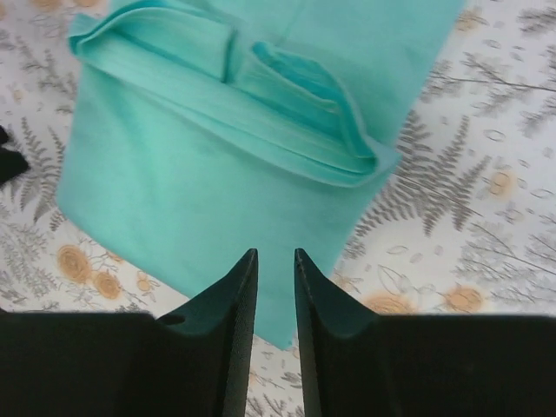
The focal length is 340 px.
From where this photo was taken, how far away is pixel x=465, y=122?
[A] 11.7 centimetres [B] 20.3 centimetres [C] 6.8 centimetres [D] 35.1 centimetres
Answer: [B] 20.3 centimetres
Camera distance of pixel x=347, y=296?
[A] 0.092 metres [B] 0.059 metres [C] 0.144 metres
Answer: [A] 0.092 metres
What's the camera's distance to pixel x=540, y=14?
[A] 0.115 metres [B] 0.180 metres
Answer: [B] 0.180 metres
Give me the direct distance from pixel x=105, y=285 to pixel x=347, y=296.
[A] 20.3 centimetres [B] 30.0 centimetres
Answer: [B] 30.0 centimetres
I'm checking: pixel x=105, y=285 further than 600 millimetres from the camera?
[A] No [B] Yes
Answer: [A] No
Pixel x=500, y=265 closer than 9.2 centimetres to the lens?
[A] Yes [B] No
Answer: [B] No
